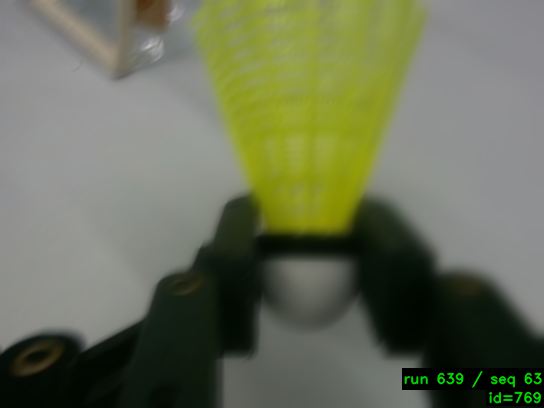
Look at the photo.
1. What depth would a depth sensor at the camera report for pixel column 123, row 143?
184mm
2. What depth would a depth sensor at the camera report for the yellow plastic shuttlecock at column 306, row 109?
69mm
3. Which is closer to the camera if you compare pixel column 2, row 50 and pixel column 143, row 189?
Pixel column 143, row 189
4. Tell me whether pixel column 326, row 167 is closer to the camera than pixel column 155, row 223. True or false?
True
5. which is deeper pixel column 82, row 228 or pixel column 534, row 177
Pixel column 534, row 177
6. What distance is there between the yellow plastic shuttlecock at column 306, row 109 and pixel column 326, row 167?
12mm
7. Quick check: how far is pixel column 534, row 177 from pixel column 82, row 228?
215mm
